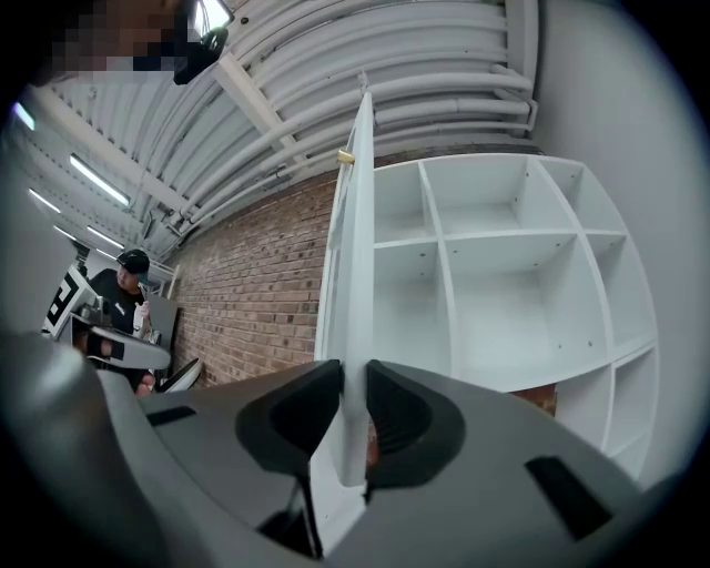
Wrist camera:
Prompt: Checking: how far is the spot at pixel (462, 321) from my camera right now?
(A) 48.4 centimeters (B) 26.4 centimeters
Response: (A) 48.4 centimeters

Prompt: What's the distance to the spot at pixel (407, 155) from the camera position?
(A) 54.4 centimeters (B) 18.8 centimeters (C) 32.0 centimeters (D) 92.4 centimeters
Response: (D) 92.4 centimeters

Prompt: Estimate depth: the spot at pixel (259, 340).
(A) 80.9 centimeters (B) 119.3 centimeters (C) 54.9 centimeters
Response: (A) 80.9 centimeters

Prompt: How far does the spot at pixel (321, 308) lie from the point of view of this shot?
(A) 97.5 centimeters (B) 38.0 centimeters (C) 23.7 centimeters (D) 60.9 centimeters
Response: (B) 38.0 centimeters

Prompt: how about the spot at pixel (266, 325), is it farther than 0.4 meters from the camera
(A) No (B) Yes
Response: (B) Yes

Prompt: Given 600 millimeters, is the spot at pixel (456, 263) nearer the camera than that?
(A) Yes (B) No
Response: (A) Yes

